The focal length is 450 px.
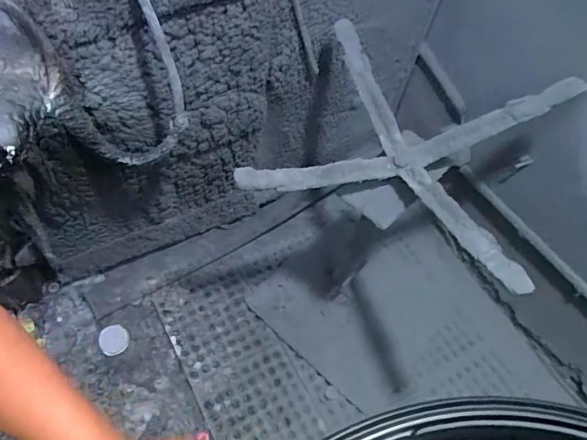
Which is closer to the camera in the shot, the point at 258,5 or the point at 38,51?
the point at 38,51

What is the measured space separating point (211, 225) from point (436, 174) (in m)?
0.806

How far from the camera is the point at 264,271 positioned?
1.608m

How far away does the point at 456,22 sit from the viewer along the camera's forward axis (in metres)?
1.412

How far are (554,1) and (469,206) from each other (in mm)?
637

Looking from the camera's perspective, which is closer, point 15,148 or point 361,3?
point 15,148

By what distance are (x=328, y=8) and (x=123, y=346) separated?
1165mm

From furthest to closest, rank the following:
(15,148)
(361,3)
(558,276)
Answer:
(558,276), (361,3), (15,148)

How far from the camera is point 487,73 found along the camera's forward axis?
156.8 cm

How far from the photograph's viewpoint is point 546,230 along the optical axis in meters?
1.344

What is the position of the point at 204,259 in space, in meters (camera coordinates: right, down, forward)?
(-0.325, 0.142, 1.581)

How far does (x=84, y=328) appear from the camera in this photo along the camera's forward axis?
1.413 metres

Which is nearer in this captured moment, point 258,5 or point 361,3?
point 258,5

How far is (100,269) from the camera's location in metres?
1.499

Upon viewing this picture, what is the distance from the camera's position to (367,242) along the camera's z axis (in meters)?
1.689

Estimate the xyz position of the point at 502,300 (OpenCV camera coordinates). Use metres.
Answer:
(0.676, 0.265, 1.568)

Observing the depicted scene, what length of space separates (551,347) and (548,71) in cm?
86.6

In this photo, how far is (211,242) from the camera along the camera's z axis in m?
1.615

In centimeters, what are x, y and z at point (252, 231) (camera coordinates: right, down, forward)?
(-15.9, 4.2, 165.7)

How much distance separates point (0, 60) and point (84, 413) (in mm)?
617

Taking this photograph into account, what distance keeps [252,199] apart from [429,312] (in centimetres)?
72.6

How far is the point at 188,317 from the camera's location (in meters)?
1.452

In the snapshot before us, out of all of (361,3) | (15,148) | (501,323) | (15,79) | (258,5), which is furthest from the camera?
(501,323)
